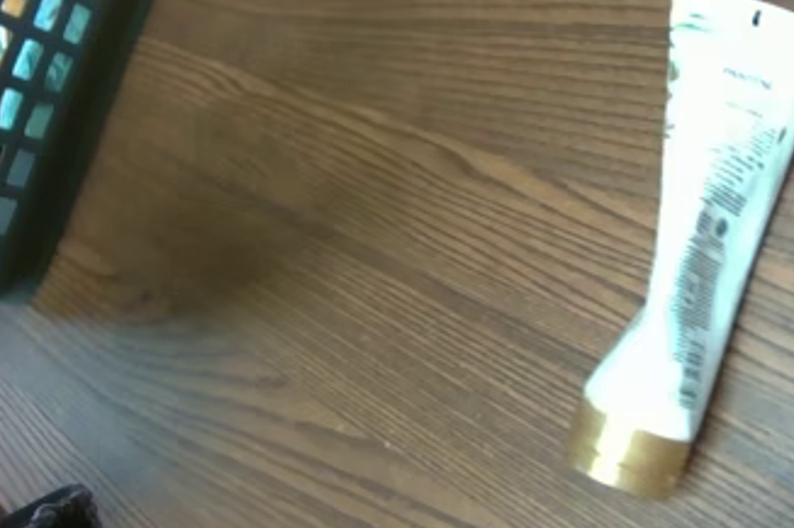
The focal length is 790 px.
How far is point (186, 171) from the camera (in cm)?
54.0
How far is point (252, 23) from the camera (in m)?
0.539
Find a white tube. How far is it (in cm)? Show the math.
Position in the image: (751, 54)
Opposite edges: (611, 482), (763, 2)
Size in the image = sqrt((763 - 611)^2 + (482 - 2)^2) = 503 px
Real size ≈ 20.2 cm
Distance = focal length * real size / size in the image = 790 * 20.2 / 503 = 31.7 cm
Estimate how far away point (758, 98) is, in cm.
30.9
